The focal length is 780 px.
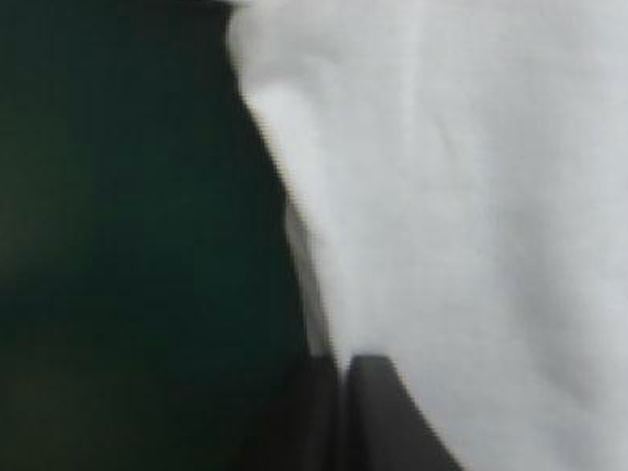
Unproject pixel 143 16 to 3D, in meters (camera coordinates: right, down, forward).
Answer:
(-0.022, -0.029, 0.104)

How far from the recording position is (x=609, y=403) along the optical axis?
0.402 ft

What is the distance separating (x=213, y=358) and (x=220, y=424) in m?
0.010

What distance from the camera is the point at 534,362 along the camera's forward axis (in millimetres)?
123

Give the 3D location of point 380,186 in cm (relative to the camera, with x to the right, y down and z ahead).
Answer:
(1.0, -0.7, 11.9)

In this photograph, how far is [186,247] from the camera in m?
0.111

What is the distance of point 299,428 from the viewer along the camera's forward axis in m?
0.094

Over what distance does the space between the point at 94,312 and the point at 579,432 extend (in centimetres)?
7.6

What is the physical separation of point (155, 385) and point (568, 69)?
0.251 ft

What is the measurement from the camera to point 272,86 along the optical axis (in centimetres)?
11.0

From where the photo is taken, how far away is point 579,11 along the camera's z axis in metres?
0.114

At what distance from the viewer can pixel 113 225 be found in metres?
0.110

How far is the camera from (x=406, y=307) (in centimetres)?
12.2

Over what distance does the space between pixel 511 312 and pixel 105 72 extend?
0.069 m

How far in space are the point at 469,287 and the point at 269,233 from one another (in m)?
0.033

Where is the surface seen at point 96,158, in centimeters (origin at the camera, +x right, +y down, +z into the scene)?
(-2.9, -1.1, 10.8)

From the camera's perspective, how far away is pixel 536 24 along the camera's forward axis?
115 mm
